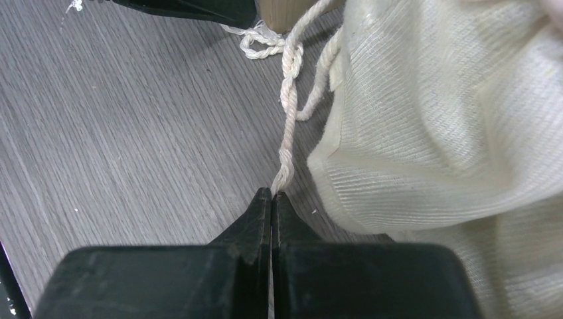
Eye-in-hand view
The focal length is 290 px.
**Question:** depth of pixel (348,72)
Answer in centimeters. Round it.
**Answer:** 9

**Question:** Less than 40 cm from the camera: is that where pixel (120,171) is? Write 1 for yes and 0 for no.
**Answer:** 1

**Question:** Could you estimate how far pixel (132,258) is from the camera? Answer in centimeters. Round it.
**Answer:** 3

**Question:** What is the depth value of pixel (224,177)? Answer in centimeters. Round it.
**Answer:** 17

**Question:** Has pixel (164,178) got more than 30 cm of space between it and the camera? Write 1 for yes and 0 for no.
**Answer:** 0

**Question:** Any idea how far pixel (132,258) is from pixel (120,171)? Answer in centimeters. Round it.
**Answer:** 16

